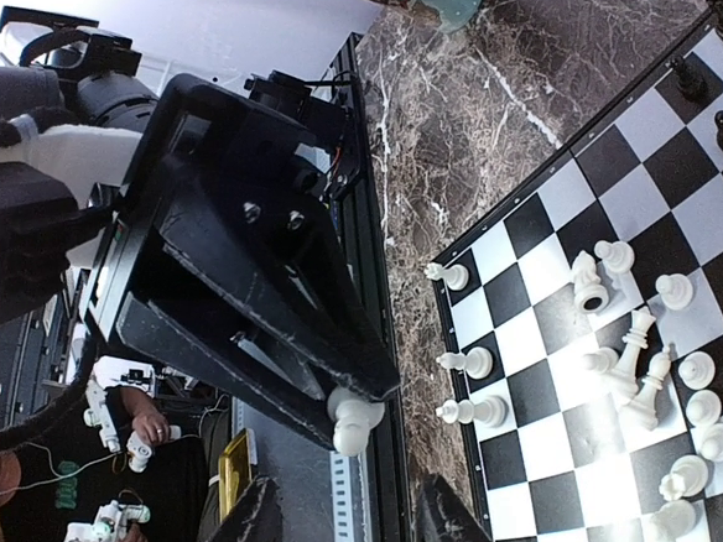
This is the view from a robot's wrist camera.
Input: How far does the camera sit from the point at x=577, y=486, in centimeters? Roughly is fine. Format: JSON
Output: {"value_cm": 18}
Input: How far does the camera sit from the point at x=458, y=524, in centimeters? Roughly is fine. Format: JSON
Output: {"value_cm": 7}
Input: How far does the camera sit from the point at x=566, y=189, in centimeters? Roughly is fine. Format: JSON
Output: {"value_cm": 22}
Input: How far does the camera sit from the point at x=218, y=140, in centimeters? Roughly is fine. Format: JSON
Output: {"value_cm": 12}
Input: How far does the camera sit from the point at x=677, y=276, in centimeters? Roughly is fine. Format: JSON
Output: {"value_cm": 15}
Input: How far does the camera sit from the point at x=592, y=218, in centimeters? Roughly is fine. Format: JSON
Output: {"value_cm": 20}
